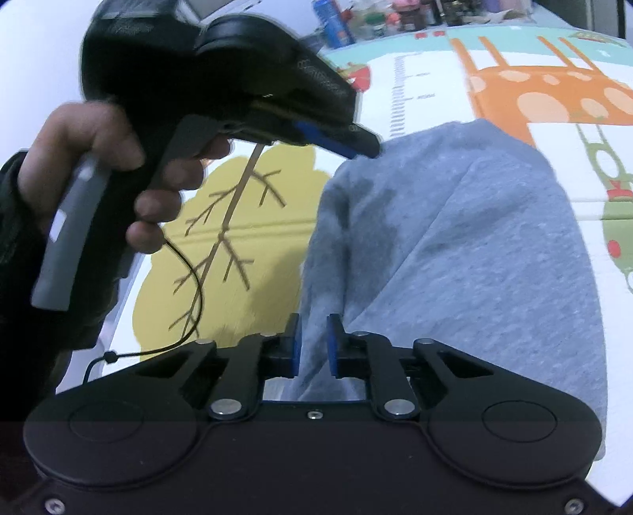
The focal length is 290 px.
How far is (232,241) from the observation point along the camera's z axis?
0.399 m

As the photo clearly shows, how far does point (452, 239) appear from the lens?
205 millimetres

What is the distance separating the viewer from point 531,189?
0.632 feet

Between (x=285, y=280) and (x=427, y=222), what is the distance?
0.166 metres

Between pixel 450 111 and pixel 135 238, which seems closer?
pixel 135 238

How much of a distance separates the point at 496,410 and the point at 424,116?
404mm

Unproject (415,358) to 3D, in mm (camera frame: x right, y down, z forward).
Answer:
(31, 34, 81)

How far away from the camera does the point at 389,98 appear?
42.8 centimetres

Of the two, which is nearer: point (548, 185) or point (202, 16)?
point (548, 185)

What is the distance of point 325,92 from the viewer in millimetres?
115

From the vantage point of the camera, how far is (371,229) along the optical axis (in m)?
0.247

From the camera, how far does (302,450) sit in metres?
0.043

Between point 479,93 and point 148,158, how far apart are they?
0.438 m

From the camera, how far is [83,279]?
0.101 metres

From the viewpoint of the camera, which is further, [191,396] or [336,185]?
[336,185]

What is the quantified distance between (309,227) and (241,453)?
0.313 meters

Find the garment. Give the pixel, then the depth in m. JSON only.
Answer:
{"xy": [455, 246], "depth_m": 0.202}

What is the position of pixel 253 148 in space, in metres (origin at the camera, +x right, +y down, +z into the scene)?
(-0.112, -0.180, 0.519)
